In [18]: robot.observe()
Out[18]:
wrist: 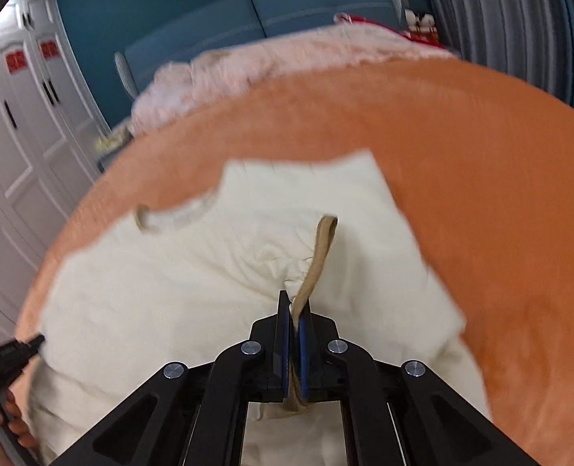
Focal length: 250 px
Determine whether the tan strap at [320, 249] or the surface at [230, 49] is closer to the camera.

Comparing how far the tan strap at [320, 249] and the surface at [230, 49] are from the camera, the nearer is the tan strap at [320, 249].

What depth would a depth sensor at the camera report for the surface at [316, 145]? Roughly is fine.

The surface at [316, 145] is at a depth of 390 millimeters.

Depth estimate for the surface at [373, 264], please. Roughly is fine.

The camera is separated from the surface at [373, 264] by 167 millimeters.

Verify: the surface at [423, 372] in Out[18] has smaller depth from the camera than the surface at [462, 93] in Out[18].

yep

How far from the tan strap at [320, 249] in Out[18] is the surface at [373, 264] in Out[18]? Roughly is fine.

In the real scene, the surface at [373, 264] in Out[18] and the tan strap at [320, 249] in Out[18] are separated by 64 millimeters, point to point.

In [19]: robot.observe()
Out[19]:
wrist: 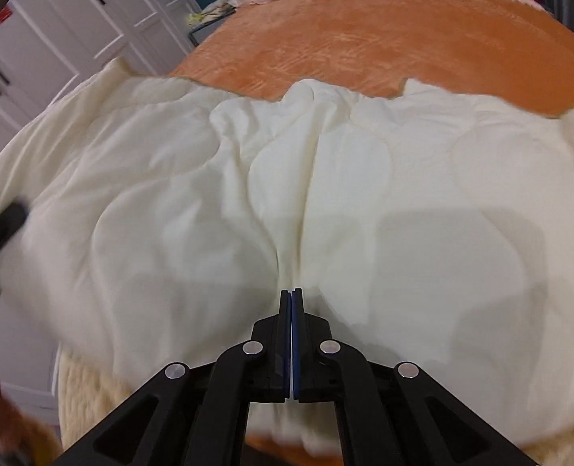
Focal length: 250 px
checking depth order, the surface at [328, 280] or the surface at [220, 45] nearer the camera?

The nearer to the camera, of the surface at [328, 280] and the surface at [220, 45], is the surface at [328, 280].

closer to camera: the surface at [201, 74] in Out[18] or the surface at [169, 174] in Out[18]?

Comparing how far the surface at [201, 74] in Out[18] and the surface at [169, 174] in Out[18] are from the camera, the nearer is the surface at [169, 174] in Out[18].

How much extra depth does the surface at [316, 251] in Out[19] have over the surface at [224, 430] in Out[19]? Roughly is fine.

The distance from the camera to the surface at [316, 251] in Out[19] exceeds that to the surface at [224, 430] in Out[19] by 110 millimeters.

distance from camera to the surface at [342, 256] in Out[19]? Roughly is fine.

The distance from the camera to the surface at [342, 256] in Out[19] is 144 millimeters.

